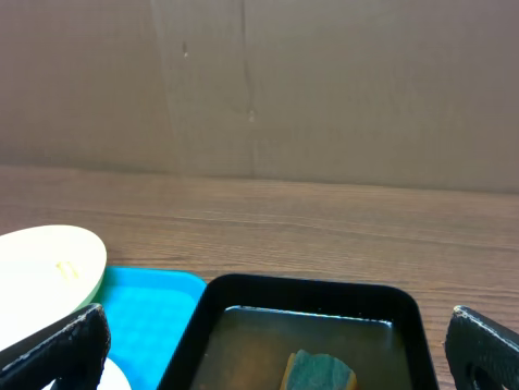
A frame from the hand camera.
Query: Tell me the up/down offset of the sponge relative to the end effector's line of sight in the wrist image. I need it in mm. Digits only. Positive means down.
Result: 149
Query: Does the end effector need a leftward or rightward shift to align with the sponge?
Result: right
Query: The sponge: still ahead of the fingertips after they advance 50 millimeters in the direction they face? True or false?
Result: True.
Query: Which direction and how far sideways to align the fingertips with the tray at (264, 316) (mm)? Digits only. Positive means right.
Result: -11
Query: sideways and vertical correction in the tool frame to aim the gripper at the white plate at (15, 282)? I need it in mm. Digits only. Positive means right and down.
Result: [-285, 175]
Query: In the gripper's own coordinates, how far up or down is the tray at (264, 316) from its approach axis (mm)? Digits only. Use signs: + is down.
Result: 175
